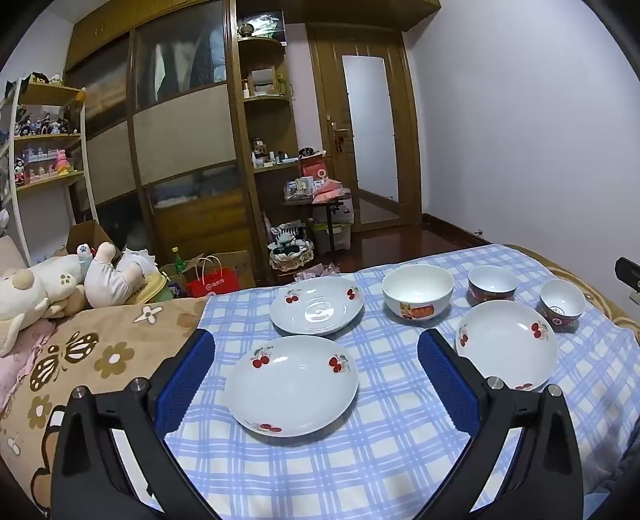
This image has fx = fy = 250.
closer to camera: the spot at pixel (415, 171) or the spot at pixel (512, 320)? Tell me briefly. The spot at pixel (512, 320), it seems.
Do you think the spot at pixel (408, 270) or the spot at pixel (316, 255) is closer to the camera? Tell me briefly. The nearer one is the spot at pixel (408, 270).
Answer this for the image: the spot at pixel (337, 372) closer to the camera than the spot at pixel (192, 257)? Yep
